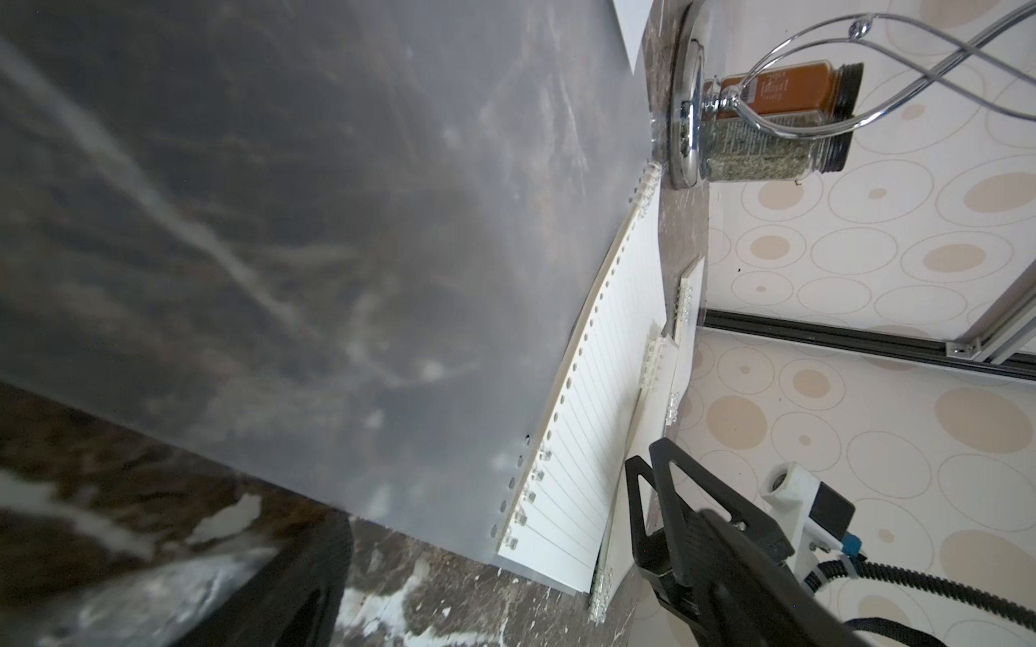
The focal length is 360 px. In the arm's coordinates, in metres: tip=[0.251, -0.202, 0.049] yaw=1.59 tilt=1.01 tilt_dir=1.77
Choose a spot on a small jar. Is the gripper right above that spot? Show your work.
Small jar: pixel (746, 156)
Spot straight below the gripper: (411, 471)
Offset right in the picture ≈ 0.350 m
Offset up in the picture ≈ 0.110 m
Picture right, in the arm's axes = (cos(yaw), sin(yaw)) = (cos(1.59), sin(1.59)) = (-0.019, 1.000)
Picture up, in the arm's axes = (-sin(yaw), cos(yaw)) = (-1.000, -0.019)
Move = offset right × picture right + offset up × picture up = 0.350 × (-0.019, 1.000) + 0.110 × (-1.000, -0.019) = (-0.117, 0.348) m
Target = tip + move = (0.251, -0.202) + (-0.117, 0.348) = (0.134, 0.146) m
Distance to move = √((-0.117)² + 0.348²) = 0.367 m
Lined up (within 0.02 m)? 0.367 ≥ 0.02, so no
